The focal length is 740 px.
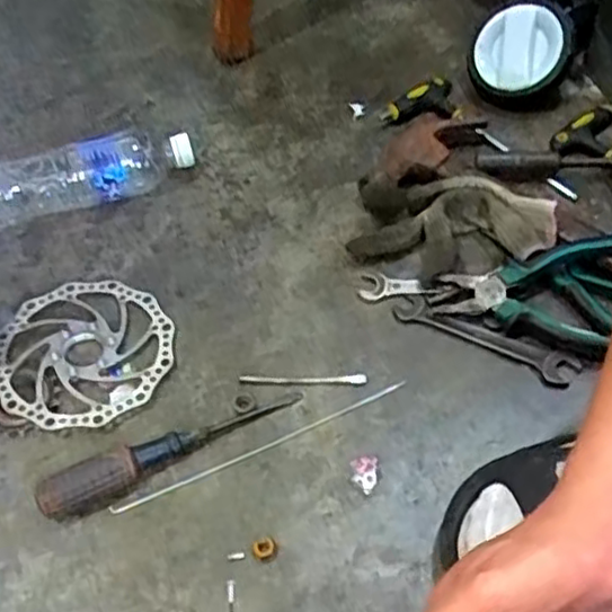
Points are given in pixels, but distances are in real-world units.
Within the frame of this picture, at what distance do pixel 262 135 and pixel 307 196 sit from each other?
104mm

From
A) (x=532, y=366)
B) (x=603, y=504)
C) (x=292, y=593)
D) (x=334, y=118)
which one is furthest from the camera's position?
(x=334, y=118)

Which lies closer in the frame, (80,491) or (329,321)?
(80,491)

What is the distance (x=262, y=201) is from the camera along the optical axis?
0.743 m

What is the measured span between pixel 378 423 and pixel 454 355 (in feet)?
0.293

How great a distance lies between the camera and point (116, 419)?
1.986 feet

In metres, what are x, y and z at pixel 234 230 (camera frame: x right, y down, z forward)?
(-0.069, -0.073, 0.724)

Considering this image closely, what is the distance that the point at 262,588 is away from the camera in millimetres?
529

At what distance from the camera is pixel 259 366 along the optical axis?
0.637 metres

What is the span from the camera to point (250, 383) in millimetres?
627

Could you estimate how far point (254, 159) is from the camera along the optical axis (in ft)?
2.564

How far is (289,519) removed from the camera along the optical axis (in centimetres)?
56.3

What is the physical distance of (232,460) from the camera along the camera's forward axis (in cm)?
59.2

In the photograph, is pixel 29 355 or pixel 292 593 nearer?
pixel 292 593

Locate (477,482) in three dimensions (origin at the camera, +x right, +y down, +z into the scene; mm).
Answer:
(123, 127, 532)

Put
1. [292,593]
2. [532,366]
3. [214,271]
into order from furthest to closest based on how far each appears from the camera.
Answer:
[214,271] > [532,366] > [292,593]

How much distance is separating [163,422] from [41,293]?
0.179 meters

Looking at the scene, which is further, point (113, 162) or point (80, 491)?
point (113, 162)

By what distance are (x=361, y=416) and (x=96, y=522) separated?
0.221 metres

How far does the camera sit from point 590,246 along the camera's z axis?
0.633 m

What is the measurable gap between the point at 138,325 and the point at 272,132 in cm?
27.3

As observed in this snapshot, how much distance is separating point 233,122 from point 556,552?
0.587 m

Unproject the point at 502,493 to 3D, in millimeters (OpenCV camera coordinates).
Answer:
(136, 130, 513)
